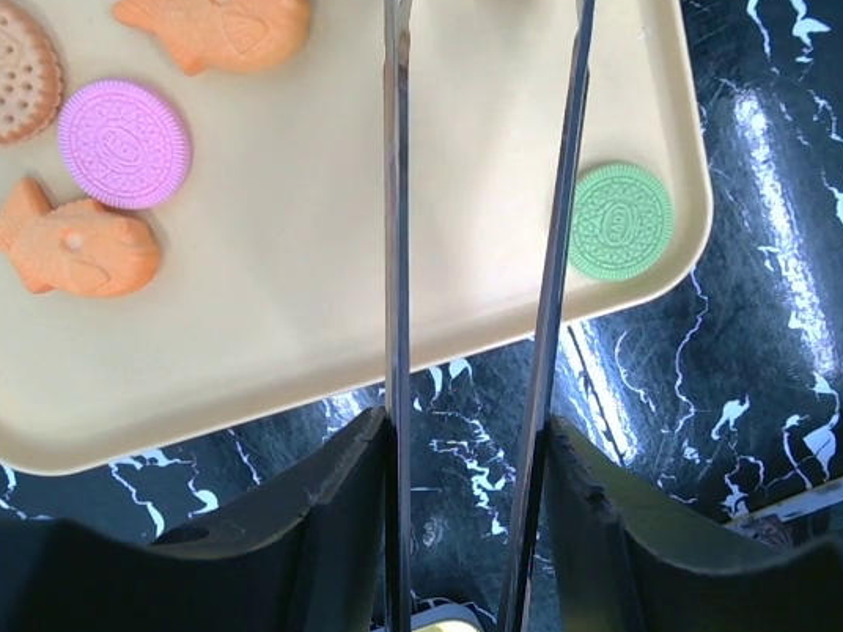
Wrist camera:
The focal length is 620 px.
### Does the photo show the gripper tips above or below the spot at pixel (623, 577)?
above

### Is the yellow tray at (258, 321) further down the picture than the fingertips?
no

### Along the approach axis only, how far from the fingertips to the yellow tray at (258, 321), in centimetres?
8.5

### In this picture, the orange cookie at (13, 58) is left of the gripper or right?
left

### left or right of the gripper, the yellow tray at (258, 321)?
left

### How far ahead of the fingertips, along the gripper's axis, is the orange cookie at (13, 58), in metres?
0.123

